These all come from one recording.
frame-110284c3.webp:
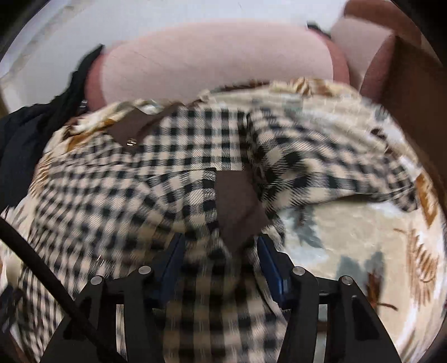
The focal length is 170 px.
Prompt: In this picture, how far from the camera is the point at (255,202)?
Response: 6.4 inches

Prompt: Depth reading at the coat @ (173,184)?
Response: 7.4 inches

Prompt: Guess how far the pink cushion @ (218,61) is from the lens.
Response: 12.4 inches

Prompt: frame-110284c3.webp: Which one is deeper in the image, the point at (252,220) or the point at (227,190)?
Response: The point at (227,190)

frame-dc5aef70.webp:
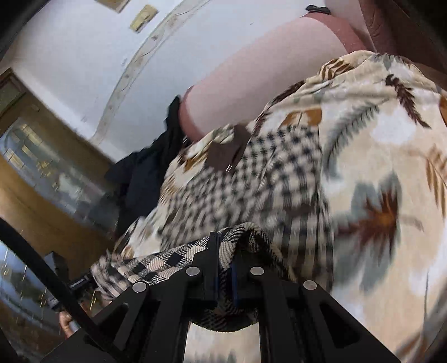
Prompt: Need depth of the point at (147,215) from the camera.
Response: 25.9 inches

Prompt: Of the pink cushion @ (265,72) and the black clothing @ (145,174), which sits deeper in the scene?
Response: The black clothing

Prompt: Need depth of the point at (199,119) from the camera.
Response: 24.5 inches

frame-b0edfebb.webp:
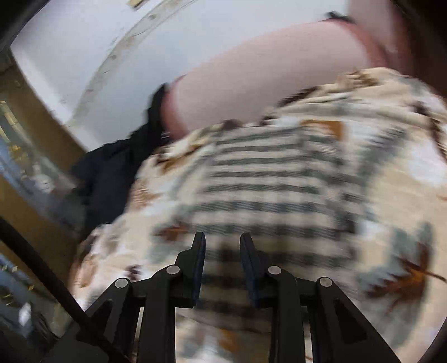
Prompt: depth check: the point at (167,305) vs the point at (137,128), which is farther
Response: The point at (137,128)

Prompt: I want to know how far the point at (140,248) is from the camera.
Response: 13.9 inches

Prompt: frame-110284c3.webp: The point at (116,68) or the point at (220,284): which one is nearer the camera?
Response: The point at (220,284)

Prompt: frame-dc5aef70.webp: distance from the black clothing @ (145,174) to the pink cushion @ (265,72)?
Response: 23.2 inches

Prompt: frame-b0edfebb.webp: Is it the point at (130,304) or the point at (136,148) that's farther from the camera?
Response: The point at (136,148)

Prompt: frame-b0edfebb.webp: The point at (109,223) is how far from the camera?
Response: 20.9 inches

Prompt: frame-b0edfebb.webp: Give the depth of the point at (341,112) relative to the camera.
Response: 10.4 inches

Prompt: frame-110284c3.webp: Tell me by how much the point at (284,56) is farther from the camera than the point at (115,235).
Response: 6.1 inches

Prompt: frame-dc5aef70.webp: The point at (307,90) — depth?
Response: 15.1 inches

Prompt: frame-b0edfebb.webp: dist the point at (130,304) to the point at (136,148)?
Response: 24.4 inches

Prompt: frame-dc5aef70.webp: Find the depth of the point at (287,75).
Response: 16.2 inches

